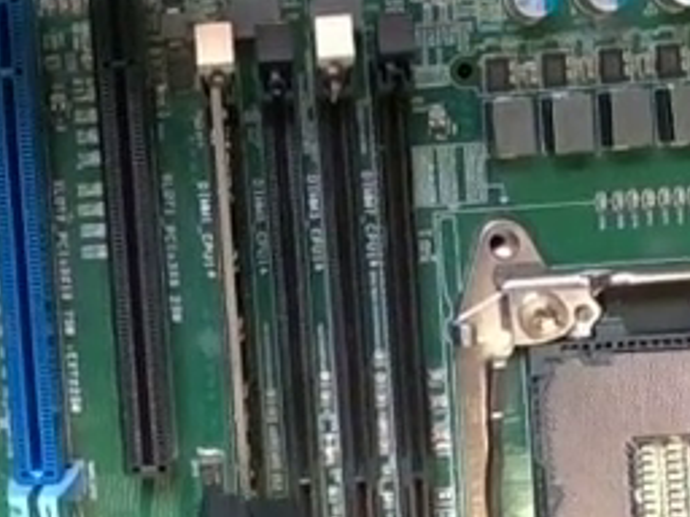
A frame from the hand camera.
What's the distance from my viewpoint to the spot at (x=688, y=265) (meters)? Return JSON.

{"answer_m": 0.207}

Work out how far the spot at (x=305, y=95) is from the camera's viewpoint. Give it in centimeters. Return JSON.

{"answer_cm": 19.6}

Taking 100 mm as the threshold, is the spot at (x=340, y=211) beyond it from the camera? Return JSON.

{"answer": true}

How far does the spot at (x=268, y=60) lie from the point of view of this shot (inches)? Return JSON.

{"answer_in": 7.0}

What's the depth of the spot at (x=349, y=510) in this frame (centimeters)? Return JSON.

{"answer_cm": 20.7}

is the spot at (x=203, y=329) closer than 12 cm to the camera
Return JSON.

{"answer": false}

